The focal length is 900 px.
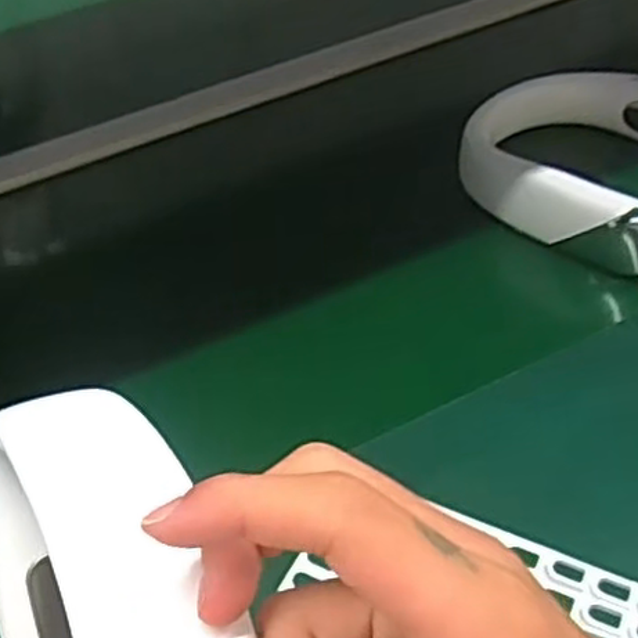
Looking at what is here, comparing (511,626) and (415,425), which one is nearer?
(511,626)

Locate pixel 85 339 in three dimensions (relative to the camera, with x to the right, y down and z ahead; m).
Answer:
(-0.412, 0.037, 1.552)

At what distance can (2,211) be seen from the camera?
56.84 inches

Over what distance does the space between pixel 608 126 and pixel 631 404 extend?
0.308 metres

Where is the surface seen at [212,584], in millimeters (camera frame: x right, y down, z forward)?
(-24, 61, 200)

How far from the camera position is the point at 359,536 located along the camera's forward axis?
7.00 inches

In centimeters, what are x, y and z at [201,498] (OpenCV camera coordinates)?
(-2.4, 3.7, 18.2)

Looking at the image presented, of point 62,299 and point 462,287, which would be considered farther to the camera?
point 62,299

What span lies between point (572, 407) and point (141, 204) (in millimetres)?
1004

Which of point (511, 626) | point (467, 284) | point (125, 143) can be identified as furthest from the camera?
point (125, 143)

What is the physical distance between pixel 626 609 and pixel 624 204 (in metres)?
0.295

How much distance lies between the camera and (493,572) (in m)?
0.185

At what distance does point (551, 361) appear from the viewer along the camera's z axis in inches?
23.51

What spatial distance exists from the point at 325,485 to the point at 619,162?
0.686m

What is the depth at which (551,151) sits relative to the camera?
82.0 cm

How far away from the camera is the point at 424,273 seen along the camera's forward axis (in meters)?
0.710

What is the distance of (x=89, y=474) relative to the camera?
9.24 inches

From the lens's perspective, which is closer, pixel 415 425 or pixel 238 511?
pixel 238 511

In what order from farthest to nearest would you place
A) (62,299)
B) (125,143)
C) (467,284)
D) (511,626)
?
1. (62,299)
2. (125,143)
3. (467,284)
4. (511,626)

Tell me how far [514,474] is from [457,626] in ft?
1.354

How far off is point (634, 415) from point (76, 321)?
115.5cm

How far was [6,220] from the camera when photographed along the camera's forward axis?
143.8cm

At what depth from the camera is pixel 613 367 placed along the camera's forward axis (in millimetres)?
582
